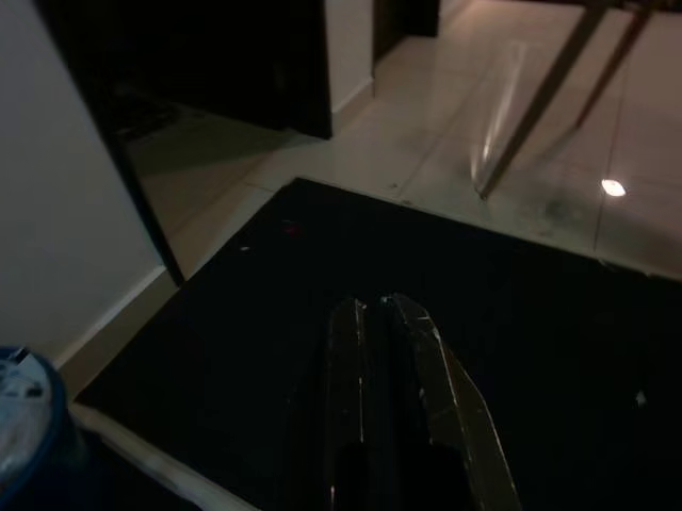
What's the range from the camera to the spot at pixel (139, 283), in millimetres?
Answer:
992 mm.
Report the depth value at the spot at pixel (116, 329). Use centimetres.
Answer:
95 cm.
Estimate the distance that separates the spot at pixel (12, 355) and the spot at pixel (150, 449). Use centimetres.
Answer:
30 cm.
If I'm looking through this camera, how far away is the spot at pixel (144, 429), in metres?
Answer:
0.84 m.
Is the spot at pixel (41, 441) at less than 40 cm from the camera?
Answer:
No.
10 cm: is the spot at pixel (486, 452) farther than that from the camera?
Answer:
No.
